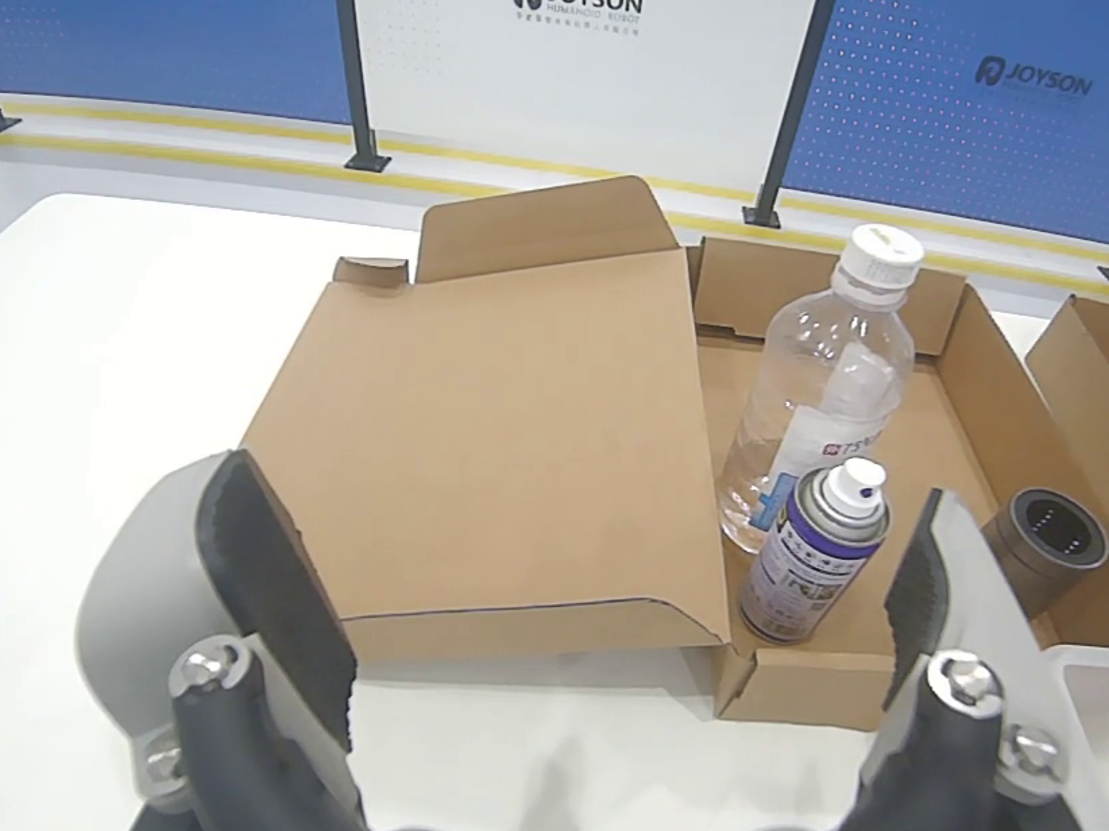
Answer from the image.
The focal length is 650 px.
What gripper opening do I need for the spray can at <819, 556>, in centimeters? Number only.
4.1
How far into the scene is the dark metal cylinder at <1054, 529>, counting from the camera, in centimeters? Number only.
32.4
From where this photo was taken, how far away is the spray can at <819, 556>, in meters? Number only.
0.275
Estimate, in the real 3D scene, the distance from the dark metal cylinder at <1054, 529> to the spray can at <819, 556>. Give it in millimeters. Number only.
148
